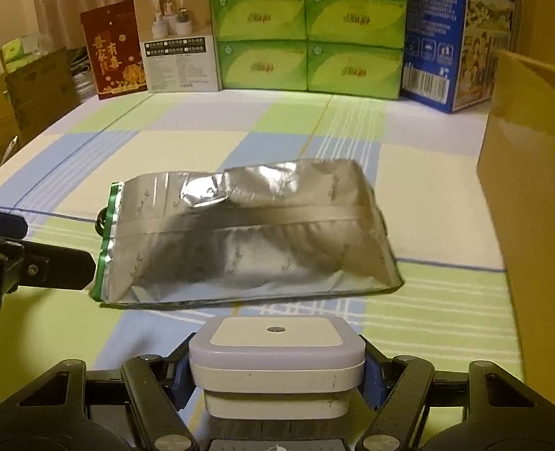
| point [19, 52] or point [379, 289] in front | point [379, 289] |
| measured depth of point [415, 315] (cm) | 19 |
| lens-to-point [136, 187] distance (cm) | 21 |
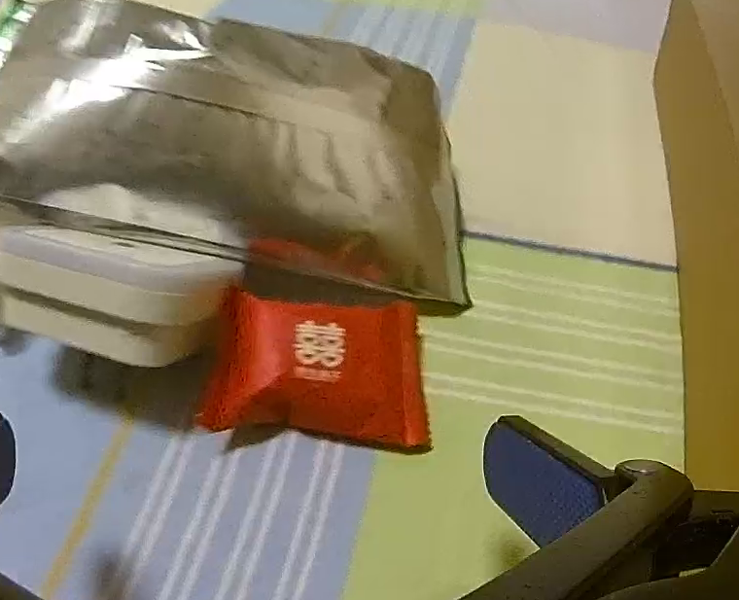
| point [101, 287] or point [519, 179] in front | point [101, 287] |
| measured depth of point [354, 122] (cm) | 23 |
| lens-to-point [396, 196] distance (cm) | 23 |
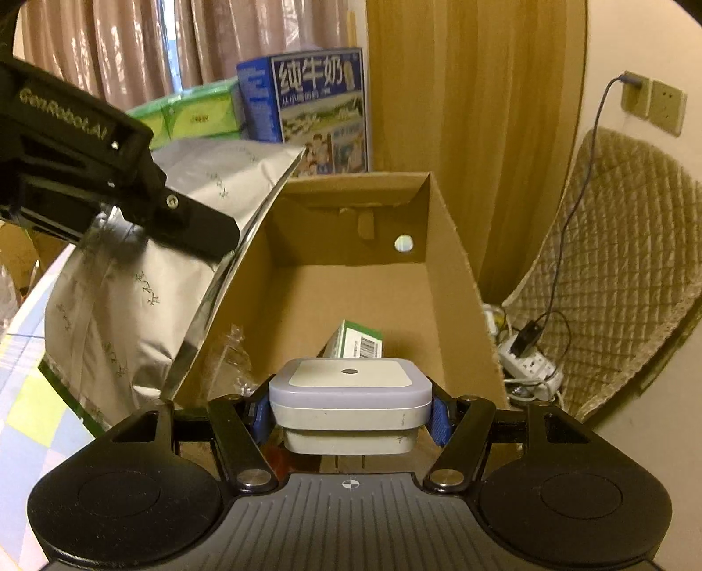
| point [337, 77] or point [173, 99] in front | point [173, 99] |
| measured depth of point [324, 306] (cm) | 37 |
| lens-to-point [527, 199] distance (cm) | 69 |
